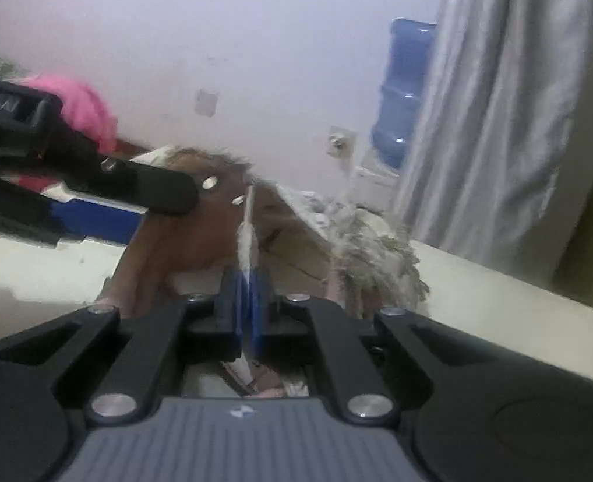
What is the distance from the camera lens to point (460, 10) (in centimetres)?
81.0

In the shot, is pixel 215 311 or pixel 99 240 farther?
pixel 99 240

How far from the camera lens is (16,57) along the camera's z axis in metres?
1.875

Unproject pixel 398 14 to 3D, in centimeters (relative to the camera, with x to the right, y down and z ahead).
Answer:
(31.9, -64.8, 113.5)

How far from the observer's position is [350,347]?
7.7cm

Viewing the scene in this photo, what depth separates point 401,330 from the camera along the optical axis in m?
0.083

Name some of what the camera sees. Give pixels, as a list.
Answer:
- frayed white lace (246, 232)

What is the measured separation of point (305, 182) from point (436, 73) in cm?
69.5

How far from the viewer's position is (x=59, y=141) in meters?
0.129

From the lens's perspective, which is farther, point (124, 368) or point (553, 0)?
point (553, 0)

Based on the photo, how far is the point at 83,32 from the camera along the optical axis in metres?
1.627

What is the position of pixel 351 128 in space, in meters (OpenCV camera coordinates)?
(0.181, -0.355, 1.357)

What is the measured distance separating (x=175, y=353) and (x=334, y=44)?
1346mm

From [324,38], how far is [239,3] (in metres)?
0.336

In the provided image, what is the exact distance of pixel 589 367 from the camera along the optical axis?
27.1cm

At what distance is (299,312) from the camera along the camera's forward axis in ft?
0.312

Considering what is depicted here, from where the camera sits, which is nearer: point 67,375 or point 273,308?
point 67,375

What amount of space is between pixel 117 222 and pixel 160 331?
14.5cm
